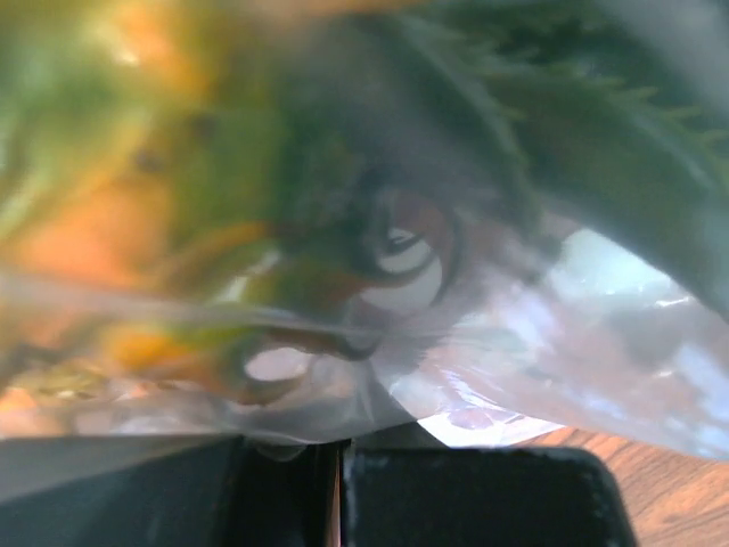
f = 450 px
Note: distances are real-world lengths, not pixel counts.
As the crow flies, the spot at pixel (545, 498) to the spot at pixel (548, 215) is 9.1 centimetres.
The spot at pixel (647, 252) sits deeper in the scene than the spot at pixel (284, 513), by 6.1 centimetres.
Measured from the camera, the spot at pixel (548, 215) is 11.1 centimetres away.
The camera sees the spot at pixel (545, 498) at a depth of 3.1 centimetres.
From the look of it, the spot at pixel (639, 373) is 13.6 centimetres from the camera.
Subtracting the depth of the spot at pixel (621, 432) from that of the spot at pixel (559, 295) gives -3.1 centimetres.
